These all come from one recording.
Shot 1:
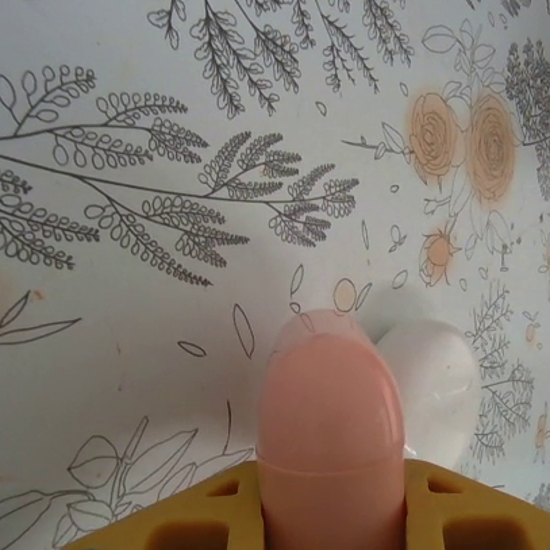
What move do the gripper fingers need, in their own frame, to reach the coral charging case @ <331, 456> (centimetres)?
0.1 to the left, 2.2 up, 1.5 back
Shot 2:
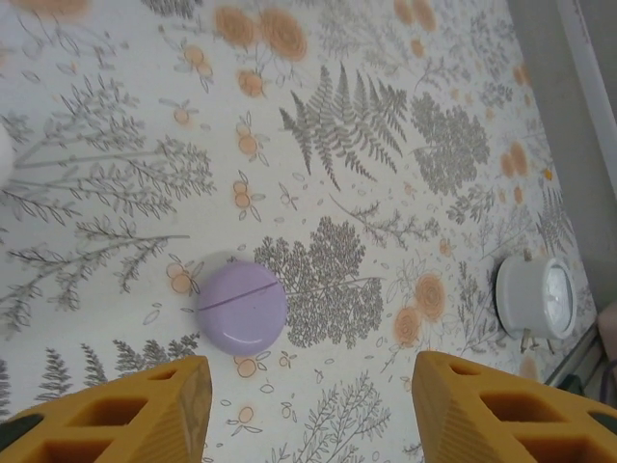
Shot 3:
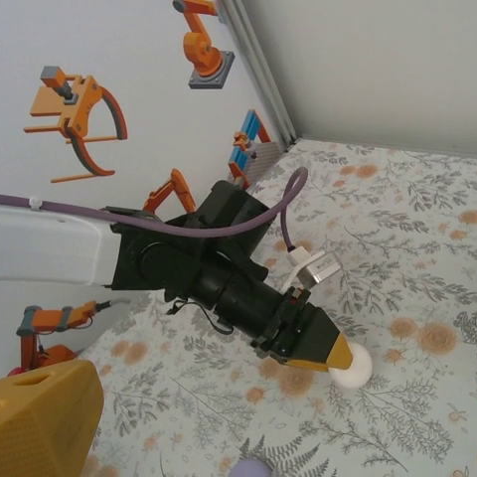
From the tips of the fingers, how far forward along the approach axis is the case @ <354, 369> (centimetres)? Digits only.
24.7
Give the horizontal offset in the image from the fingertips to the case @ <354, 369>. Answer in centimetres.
6.2 to the right
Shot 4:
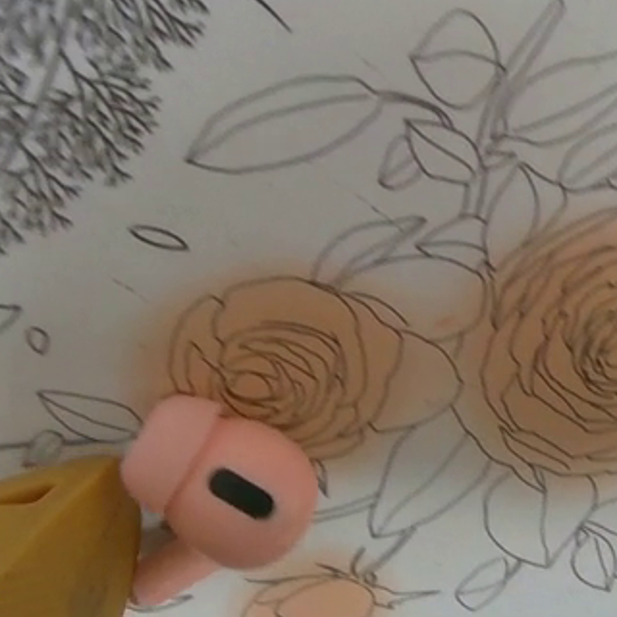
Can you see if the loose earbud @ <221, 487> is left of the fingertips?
Yes.
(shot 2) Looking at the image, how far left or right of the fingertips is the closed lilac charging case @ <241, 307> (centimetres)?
3.5 to the left
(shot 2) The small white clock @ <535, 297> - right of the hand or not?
Yes.
